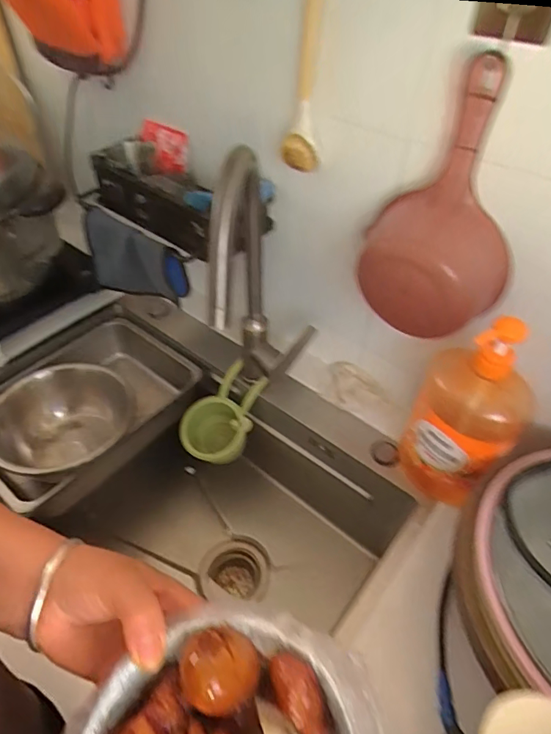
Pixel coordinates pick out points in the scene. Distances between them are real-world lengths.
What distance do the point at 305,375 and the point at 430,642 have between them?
39.2 centimetres

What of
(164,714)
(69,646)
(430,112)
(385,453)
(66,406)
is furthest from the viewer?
(66,406)

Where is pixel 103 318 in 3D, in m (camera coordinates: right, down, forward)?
(-0.312, -0.088, 0.833)

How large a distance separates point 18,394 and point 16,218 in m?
0.26

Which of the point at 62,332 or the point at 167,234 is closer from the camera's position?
the point at 167,234

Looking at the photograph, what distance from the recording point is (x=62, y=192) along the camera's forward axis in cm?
67.6

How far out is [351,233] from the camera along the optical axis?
0.62 m

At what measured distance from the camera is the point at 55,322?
805 millimetres

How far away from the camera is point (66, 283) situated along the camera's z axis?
0.82 meters

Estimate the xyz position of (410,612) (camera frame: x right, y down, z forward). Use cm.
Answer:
(15.1, 27.5, 51.3)

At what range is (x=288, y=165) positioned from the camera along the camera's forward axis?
554 mm

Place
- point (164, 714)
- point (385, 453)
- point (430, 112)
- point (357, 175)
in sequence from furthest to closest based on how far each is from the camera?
point (385, 453)
point (357, 175)
point (430, 112)
point (164, 714)

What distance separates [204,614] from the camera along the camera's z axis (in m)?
0.27

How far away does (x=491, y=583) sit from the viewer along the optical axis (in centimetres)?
39.7

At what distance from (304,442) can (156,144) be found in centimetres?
51.2

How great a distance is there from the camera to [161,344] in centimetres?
84.3

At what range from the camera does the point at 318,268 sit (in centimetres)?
69.5

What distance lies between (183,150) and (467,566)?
668 millimetres

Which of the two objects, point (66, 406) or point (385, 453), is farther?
point (66, 406)

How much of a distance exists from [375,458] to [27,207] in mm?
599

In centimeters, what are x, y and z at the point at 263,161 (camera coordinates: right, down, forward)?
(-1.5, -25.6, 57.1)

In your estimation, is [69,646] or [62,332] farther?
[62,332]

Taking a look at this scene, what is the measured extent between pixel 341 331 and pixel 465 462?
267mm
